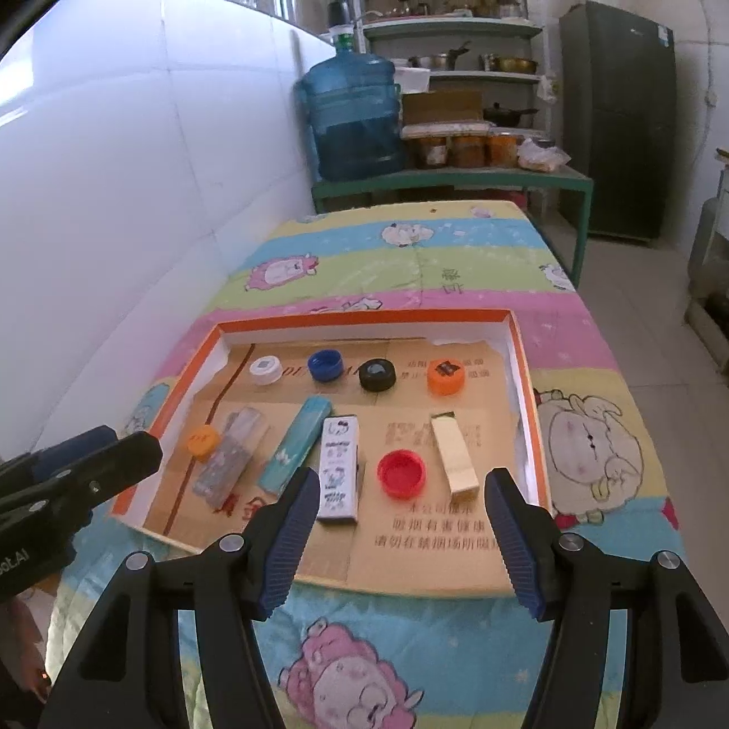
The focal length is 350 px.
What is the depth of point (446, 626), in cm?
15.4
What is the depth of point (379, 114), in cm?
74.1
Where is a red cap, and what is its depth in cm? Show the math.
Pixel: (400, 469)
Edge pixels: (380, 481), (424, 466)
Size in the image = √((424 − 380)² + (481 − 466)²) = 46 px
Real size ≈ 3.0 cm
Distance from the camera = focal length × real size / size in the image = 350 × 3.0 / 46 = 22.8 cm
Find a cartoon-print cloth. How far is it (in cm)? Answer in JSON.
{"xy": [347, 659], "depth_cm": 14.3}
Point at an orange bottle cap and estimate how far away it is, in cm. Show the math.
Pixel: (446, 375)
Edge pixels: (427, 377), (465, 377)
Size in the image = 465 − 427 = 38 px
Real size ≈ 2.9 cm
Distance from the camera = focal length × real size / size in the image = 350 × 2.9 / 38 = 26.7 cm
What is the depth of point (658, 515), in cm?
17.6
